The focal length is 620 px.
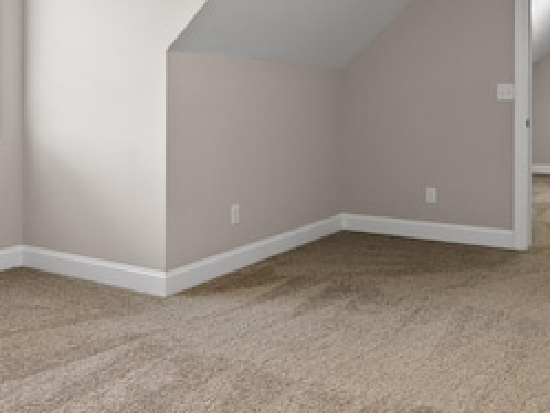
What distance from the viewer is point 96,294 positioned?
357 cm

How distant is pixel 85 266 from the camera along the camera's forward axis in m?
3.87

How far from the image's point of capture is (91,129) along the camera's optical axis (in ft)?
12.3

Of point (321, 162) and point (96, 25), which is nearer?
point (96, 25)

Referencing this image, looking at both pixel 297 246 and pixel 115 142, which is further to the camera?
pixel 297 246

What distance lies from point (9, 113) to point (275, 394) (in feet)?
8.86

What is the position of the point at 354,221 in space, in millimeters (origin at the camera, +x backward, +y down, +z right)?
(-5256, 103, 673)

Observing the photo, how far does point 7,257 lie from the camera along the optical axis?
409 cm

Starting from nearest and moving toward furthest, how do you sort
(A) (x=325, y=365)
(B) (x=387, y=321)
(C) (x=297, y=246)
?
(A) (x=325, y=365) → (B) (x=387, y=321) → (C) (x=297, y=246)

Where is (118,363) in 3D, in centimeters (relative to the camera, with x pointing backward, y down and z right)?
(-267, 62, -64)

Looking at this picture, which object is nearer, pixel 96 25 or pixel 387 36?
pixel 96 25

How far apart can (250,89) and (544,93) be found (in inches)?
293

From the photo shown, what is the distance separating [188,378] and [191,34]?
6.08 feet

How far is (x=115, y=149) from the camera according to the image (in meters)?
3.66

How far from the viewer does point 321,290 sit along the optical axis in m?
3.65

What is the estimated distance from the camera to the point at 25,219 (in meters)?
4.17

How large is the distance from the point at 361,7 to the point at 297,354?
8.96 feet

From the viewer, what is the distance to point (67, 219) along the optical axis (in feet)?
13.0

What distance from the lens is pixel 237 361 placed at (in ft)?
8.83

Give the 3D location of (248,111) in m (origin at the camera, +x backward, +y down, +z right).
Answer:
(-4.08, -0.65, -0.17)

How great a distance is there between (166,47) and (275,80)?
112 cm

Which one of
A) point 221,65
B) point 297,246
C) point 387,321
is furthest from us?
point 297,246

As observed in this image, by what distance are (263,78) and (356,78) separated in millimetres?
1232
